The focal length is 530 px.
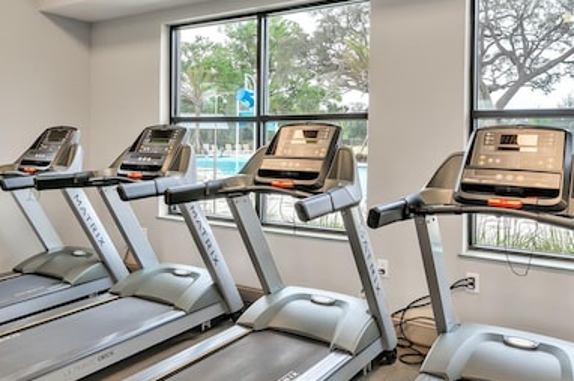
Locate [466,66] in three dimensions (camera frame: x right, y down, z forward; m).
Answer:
(1.20, -0.84, 3.63)

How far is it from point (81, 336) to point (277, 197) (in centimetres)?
202

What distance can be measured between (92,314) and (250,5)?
2.85 meters

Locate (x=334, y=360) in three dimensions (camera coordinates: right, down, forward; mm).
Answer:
(251, 937, 3085)

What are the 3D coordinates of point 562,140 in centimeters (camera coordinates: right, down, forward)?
(133, -25, 269)

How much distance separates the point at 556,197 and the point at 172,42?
12.7 feet

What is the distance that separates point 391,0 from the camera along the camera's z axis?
384 cm

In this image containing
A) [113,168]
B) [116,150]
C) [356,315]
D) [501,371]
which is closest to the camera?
[501,371]

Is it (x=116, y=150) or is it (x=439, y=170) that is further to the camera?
(x=116, y=150)

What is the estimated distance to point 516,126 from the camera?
2821 millimetres

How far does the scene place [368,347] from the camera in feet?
10.9

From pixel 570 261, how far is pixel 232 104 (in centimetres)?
292

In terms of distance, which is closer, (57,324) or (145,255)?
(57,324)

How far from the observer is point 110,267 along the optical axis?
4457 mm

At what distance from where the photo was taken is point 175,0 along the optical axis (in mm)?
4746

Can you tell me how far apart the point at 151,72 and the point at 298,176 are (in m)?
2.58

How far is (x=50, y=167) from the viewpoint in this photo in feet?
14.1

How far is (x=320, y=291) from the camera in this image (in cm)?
377

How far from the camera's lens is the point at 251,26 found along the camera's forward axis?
474 cm

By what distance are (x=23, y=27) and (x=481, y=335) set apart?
15.5 ft

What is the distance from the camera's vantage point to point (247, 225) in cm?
366

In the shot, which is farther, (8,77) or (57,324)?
(8,77)

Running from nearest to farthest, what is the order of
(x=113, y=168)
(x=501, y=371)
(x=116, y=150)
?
(x=501, y=371), (x=113, y=168), (x=116, y=150)
